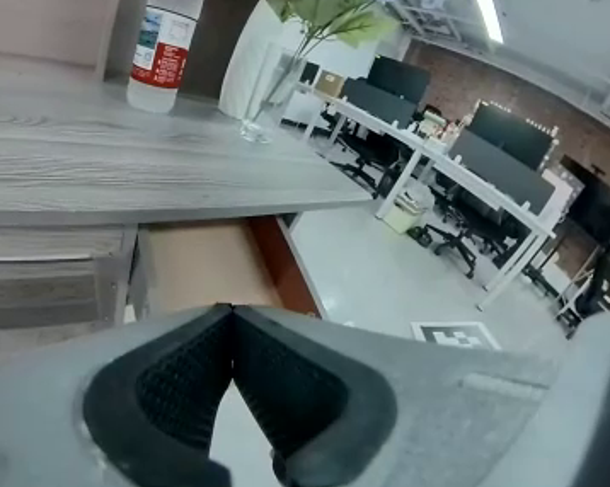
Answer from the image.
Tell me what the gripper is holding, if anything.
The gripper isn't holding anything.
Which of the two, the surface at (201, 324) or the surface at (104, 70), is further from the camera?
The surface at (104, 70)
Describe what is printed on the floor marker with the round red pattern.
The floor marker isn't round and red; it has a square black-and-white pattern.
Please determine whether the drawer at (200, 269) is closer to the camera than the surface at (435, 114). Yes or no?
Yes
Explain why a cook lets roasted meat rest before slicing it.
Resting lets the juices settle back through the meat, so less is lost when it is cut.
what is distance between the surface at (435, 114) and the drawer at (200, 269)
[cm] Roughly is fine. Say it as you would aloud.
Two hundred fifty-four centimetres
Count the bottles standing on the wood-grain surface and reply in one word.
One
Distance of the surface at (423, 150) from the lens? [cm] Roughly is fine. Say it as you would aloud.
Two hundred five centimetres
